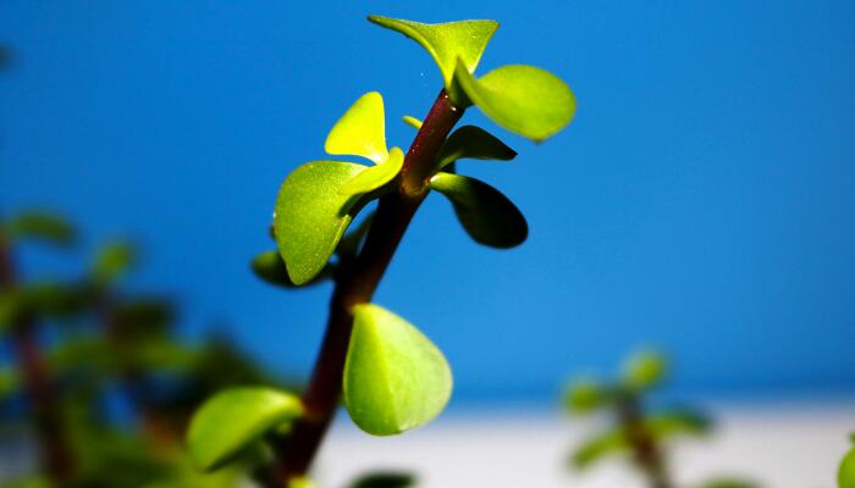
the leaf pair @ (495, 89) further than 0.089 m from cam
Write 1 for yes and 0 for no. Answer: 1
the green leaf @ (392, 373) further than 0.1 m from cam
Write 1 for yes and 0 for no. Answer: 1
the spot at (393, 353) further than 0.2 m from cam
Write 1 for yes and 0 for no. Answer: 0
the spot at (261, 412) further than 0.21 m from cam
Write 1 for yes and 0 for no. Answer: 0
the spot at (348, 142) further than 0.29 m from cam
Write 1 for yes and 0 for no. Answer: 0
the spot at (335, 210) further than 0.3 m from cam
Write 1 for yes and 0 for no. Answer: 0
